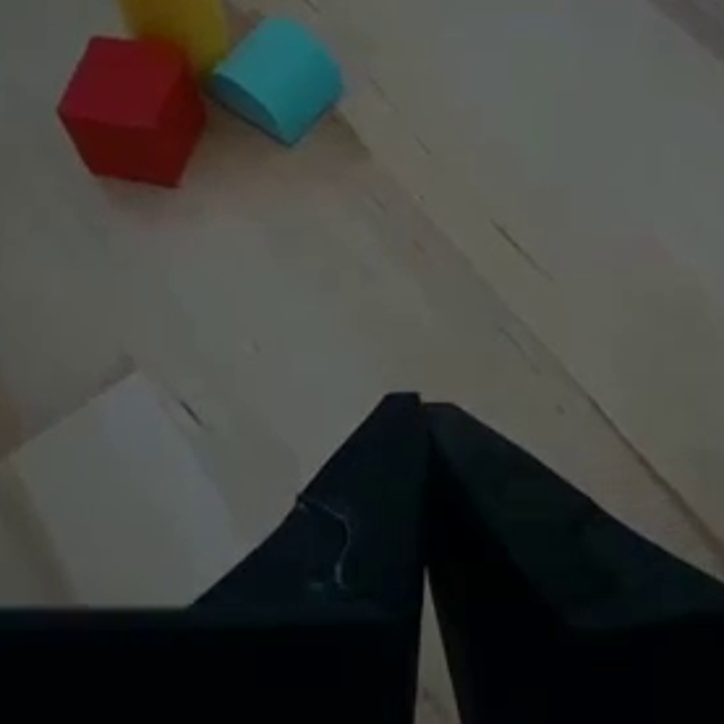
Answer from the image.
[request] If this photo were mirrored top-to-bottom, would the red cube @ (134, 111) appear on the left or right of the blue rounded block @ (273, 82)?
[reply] Left.
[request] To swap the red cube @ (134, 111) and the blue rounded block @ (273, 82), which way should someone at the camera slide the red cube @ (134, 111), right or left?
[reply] Right.
